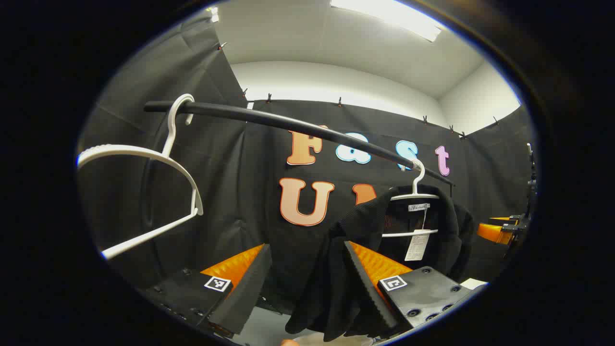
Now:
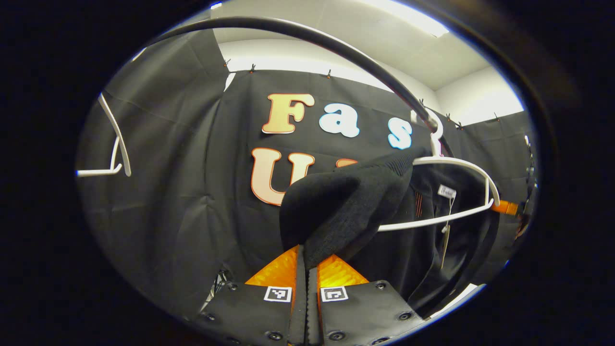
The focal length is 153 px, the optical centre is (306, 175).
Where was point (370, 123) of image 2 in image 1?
[380, 148]
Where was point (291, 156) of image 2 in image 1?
[314, 185]
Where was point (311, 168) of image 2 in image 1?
[332, 194]
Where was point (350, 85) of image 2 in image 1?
[360, 112]
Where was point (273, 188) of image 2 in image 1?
[299, 212]
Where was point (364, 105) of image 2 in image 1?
[374, 131]
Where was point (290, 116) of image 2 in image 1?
[310, 148]
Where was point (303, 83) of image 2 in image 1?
[318, 114]
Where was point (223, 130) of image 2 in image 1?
[250, 161]
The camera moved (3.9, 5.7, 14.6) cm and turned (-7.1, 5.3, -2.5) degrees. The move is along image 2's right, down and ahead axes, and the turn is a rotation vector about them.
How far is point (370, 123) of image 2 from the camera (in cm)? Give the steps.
Same point in image 1: (380, 148)
Lens distortion: too large to triangulate
Depth by eye ≈ 85.7 cm
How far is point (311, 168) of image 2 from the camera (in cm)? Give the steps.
Same point in image 1: (332, 194)
Lens distortion: small
Without the rotation = (332, 194) rotated by (7.1, -5.3, 2.5) degrees = (317, 176)
Disparity in y = 176 - 168 = 8 px, too small to triangulate
Depth by eye ≈ 76.0 cm
